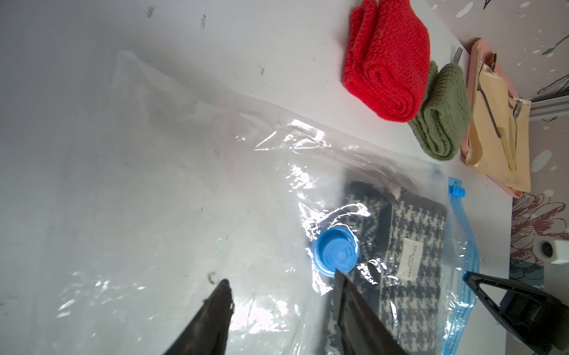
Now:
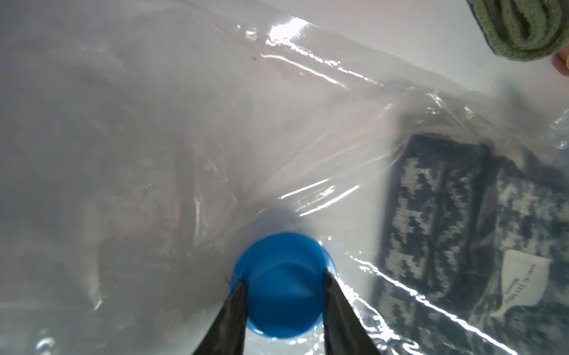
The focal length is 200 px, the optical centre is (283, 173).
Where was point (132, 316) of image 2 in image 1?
[274, 251]
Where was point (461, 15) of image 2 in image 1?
[408, 135]
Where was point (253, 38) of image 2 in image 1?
[325, 147]
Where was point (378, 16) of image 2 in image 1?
[371, 138]
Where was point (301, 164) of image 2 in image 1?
[337, 198]
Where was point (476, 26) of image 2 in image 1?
[416, 140]
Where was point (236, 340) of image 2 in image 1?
on the gripper
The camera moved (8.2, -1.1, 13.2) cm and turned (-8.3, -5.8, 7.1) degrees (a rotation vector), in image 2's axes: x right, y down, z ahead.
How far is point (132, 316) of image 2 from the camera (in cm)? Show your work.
Match in image 1: (274, 251)
Lens distortion: small, but non-square pixels can throw off triangulation
Depth: about 8.2 cm
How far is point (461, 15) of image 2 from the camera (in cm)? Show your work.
Match in image 1: (408, 135)
Lens distortion: small, but non-square pixels can throw off triangulation
Depth: about 15.8 cm
